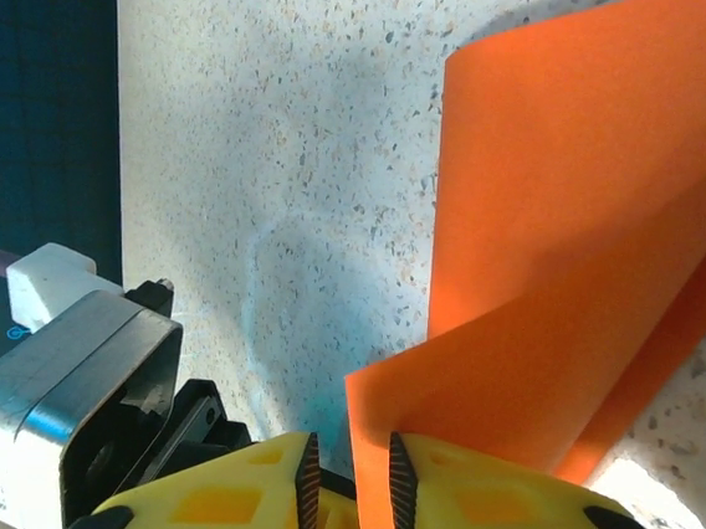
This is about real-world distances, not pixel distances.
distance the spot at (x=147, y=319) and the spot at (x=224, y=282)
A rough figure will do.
About 17 cm.
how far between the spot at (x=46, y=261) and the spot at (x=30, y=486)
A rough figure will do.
About 6 cm.
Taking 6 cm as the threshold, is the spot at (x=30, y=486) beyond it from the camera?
Yes.
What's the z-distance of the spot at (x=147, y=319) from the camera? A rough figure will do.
About 11 cm.
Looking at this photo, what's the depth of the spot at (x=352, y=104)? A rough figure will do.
About 16 cm.
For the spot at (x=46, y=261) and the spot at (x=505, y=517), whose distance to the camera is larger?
The spot at (x=46, y=261).
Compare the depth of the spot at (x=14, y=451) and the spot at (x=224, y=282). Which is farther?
The spot at (x=224, y=282).
